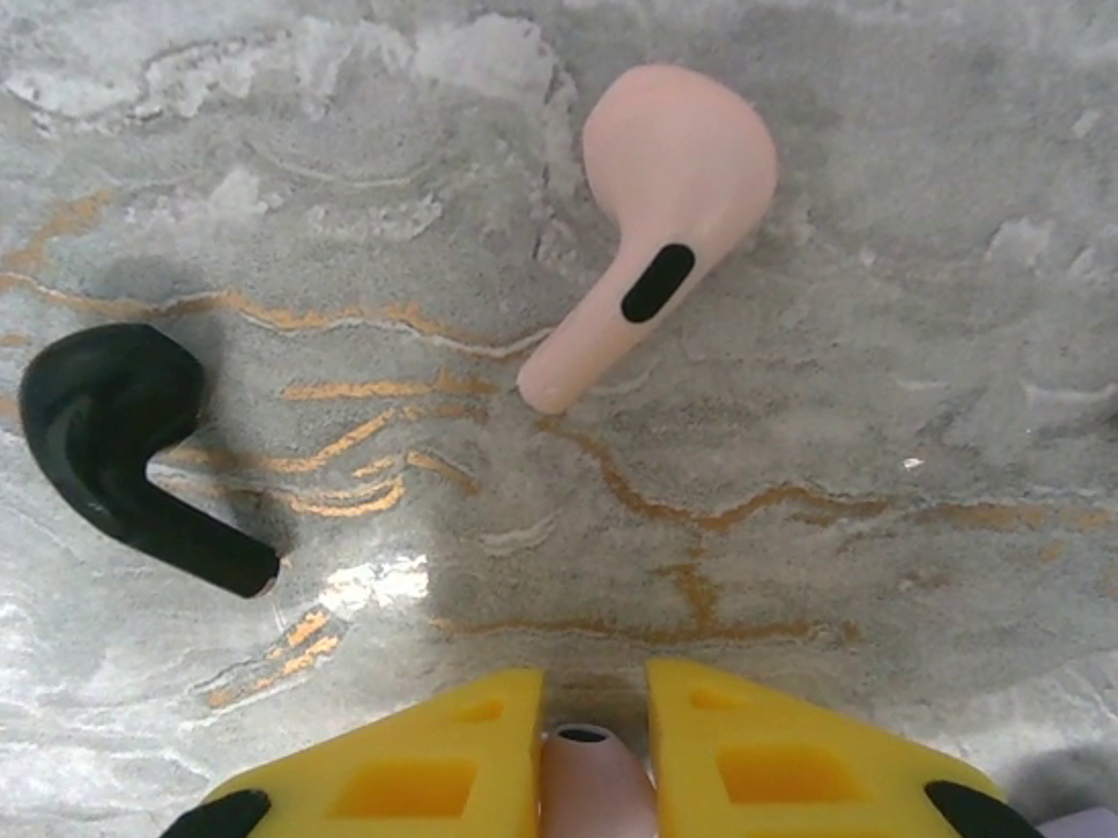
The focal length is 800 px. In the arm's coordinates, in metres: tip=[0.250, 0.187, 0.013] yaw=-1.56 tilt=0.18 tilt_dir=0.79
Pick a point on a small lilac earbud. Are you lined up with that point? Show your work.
Small lilac earbud: at (586, 806)
Going straight down, the gripper lands at: (595, 701)
Error right in the picture ≈ 0.000 m
Error up in the picture ≈ -0.008 m
Picture right, in the arm's axes = (cos(yaw), sin(yaw)) = (cos(-1.56), sin(-1.56)) = (0.011, -1.000)
Picture up, in the arm's axes = (-sin(yaw), cos(yaw)) = (1.000, 0.011)
Move = error right · picture right + error up · picture up = 0.000 · (0.011, -1.000) + (-0.008) · (1.000, 0.011) = (-0.008, 0.000) m
New position = tip + move = (0.250, 0.187) + (-0.008, 0.000) = (0.242, 0.187) m
Distance to move = √((-0.008)² + 0.000²) = 0.008 m
Lined up (within 0.02 m)? 0.008 < 0.02, so yes
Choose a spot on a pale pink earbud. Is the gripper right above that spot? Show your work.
Pale pink earbud: at (670, 194)
Going straight down, the gripper lands at: (595, 701)
Error right in the picture ≈ 0.008 m
Error up in the picture ≈ 0.059 m
Picture right, in the arm's axes = (cos(yaw), sin(yaw)) = (cos(-1.56), sin(-1.56)) = (0.011, -1.000)
Picture up, in the arm's axes = (-sin(yaw), cos(yaw)) = (1.000, 0.011)
Move = error right · picture right + error up · picture up = 0.008 · (0.011, -1.000) + 0.059 · (1.000, 0.011) = (0.059, -0.007) m
New position = tip + move = (0.250, 0.187) + (0.059, -0.007) = (0.309, 0.180) m
Distance to move = √(0.059² + (-0.007)²) = 0.059 m
Lined up (within 0.02 m)? 0.059 ≥ 0.02, so no
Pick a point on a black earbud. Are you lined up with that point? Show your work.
Black earbud: at (125, 447)
Going straight down, the gripper lands at: (595, 701)
Error right in the picture ≈ -0.045 m
Error up in the picture ≈ 0.034 m
Picture right, in the arm's axes = (cos(yaw), sin(yaw)) = (cos(-1.56), sin(-1.56)) = (0.011, -1.000)
Picture up, in the arm's axes = (-sin(yaw), cos(yaw)) = (1.000, 0.011)
Move = error right · picture right + error up · picture up = -0.045 · (0.011, -1.000) + 0.034 · (1.000, 0.011) = (0.034, 0.045) m
New position = tip + move = (0.250, 0.187) + (0.034, 0.045) = (0.284, 0.232) m
Distance to move = √(0.034² + 0.045²) = 0.056 m
Lined up (within 0.02 m)? 0.056 ≥ 0.02, so no
